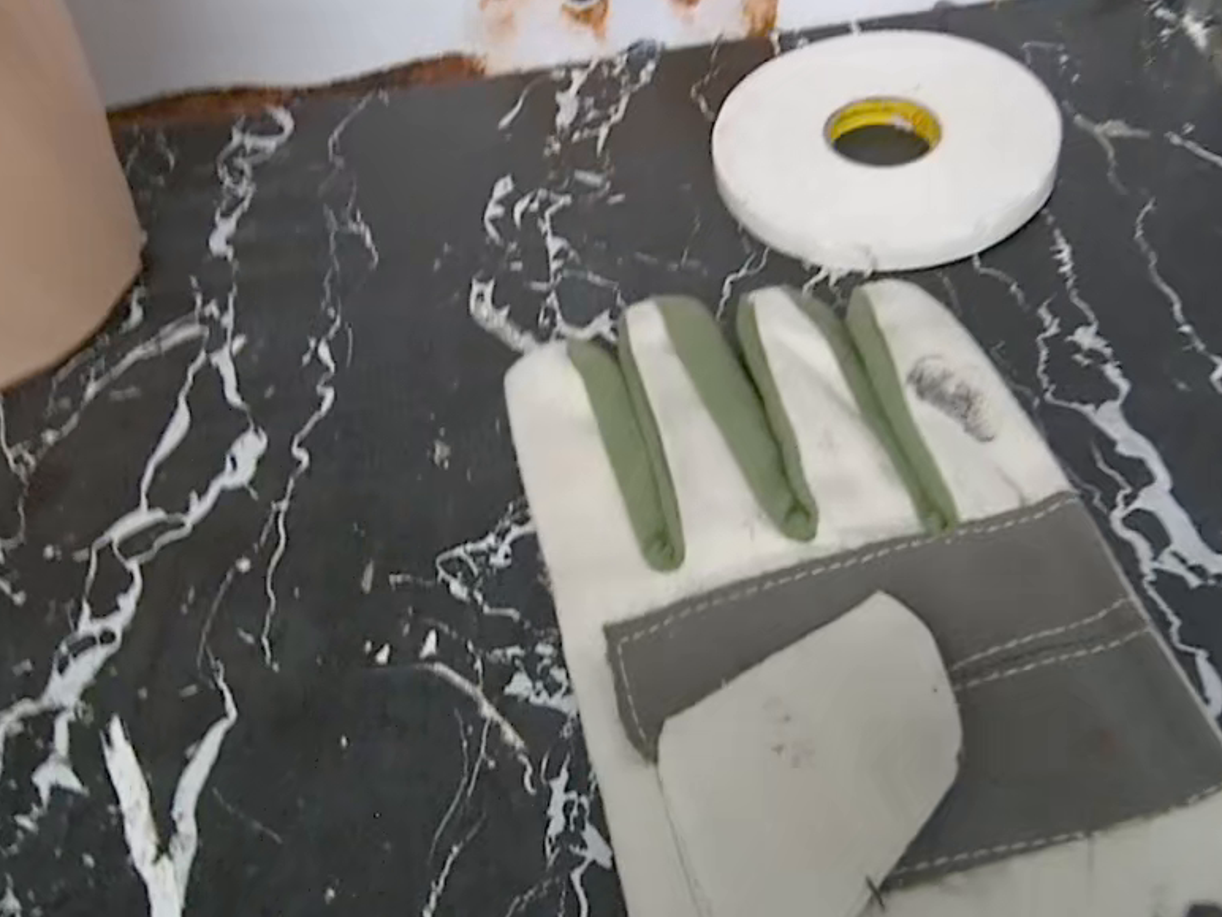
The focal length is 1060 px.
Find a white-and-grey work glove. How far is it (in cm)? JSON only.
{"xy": [929, 805], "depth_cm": 22.8}
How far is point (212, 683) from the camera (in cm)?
27.4
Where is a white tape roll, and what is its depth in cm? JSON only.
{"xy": [877, 86], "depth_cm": 40.1}
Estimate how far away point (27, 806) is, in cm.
25.7
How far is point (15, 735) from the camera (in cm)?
26.9
